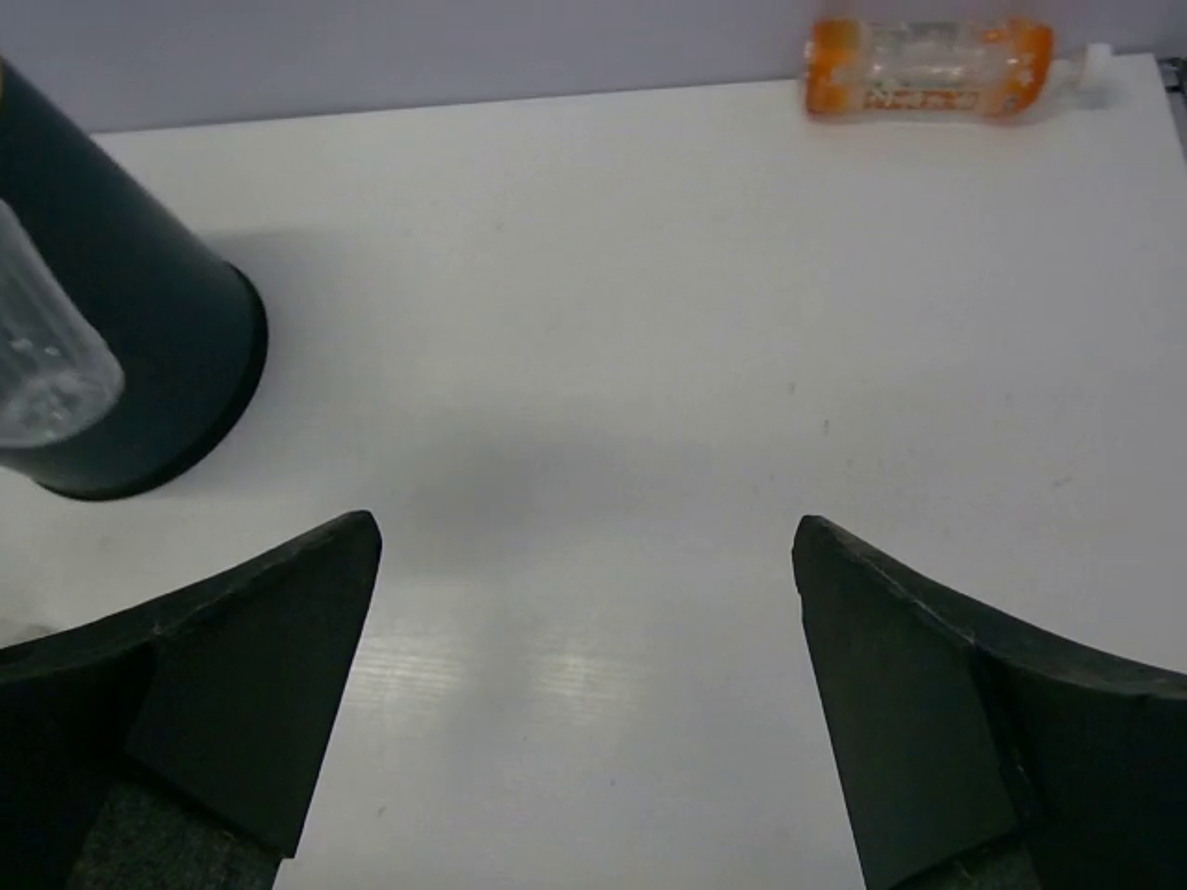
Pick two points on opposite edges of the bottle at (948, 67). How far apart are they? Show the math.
Actual span ≈ 24.0 cm
Edge pixels: (807, 67), (1106, 67)
Apparent span = 1106 − 807 = 299 px
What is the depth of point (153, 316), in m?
0.482
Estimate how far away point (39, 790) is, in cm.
6.5
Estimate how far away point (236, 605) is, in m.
0.097
